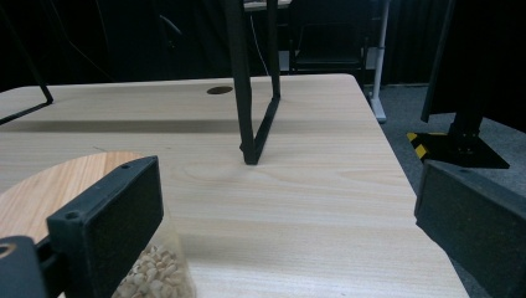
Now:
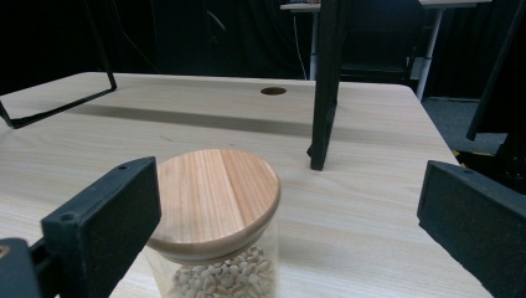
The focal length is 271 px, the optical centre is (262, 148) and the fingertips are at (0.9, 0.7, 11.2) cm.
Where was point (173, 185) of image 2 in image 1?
[36, 197]
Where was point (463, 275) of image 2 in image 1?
[381, 251]
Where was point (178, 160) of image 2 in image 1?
[55, 169]
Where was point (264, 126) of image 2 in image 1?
[205, 126]
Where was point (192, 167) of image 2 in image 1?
[68, 174]
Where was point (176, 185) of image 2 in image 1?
[40, 196]
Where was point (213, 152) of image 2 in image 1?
[99, 156]
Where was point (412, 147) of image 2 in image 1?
[348, 132]
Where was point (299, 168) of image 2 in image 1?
[234, 164]
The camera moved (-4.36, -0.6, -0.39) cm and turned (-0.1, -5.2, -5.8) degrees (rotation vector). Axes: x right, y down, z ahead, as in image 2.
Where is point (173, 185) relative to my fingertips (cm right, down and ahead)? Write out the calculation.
Match in image 1: (36, 197)
Lens distortion: small
Without the rotation = (36, 197) rotated by (0.1, 5.2, 5.8) degrees = (71, 173)
Parallax in x = 71 - 173 = -102 px
Pixels from centre = 71 - 262 = -191 px
Depth = (focal length · move right - pixels from centre · move ahead) / parallax = (271 · (-4.36) - (-191) · (-0.39)) / (-102) = (-1181.56 - 74.49) / (-102) = -1256.05 / (-102) = 12.3 cm
Right of the camera = (x - centre x) · depth / focal length = (173 - 262) · 12.3 / 271 = -4.0 cm
Down from the camera = (y - centre y) · depth / focal length = (185 - 148) · 12.3 / 271 = 1.7 cm
From the fingertips = (right, down, depth) - fingertips = (-4.0, 1.7, 12.3) - (0.9, 0.7, 11.2) = (-4.9, 1.0, 1.1) cm
Between the fingers? maybe
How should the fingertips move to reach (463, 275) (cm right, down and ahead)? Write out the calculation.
Match in image 1: (381, 251)
Lens distortion: small
Without the rotation = (381, 251) rotated by (0.1, 5.2, 5.8) degrees = (400, 268)
Parallax in x = 400 - 463 = -63 px
Pixels from centre = 400 - 262 = 138 px
Depth = (focal length · move right - pixels from centre · move ahead) / parallax = (271 · (-4.36) - 138 · (-0.39)) / (-63) = (-1181.56 - (-53.82)) / (-63) = -1127.74 / (-63) = 17.9 cm
Right of the camera ≈ 13.5 cm
Down from the camera ≈ 8.5 cm
From the fingertips = (right, down, depth) - fingertips = (13.5, 8.5, 17.9) - (0.9, 0.7, 11.2) = (12.6, 7.8, 6.7) cm
Between the fingers? no
